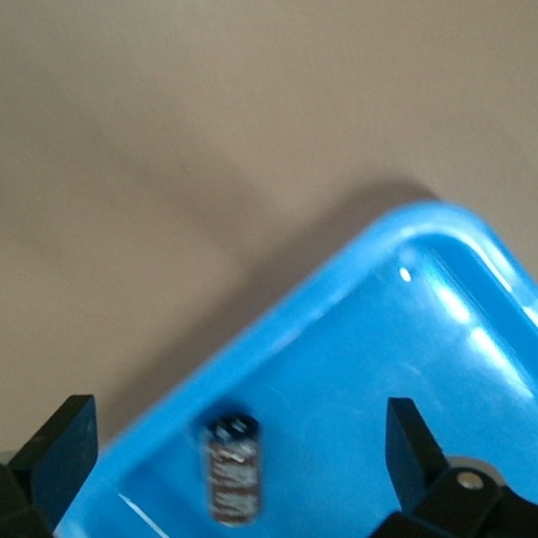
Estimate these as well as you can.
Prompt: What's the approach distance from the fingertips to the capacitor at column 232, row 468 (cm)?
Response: 6.4 centimeters from the fingertips.

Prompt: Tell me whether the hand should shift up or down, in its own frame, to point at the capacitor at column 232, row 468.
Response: Move the gripper down.

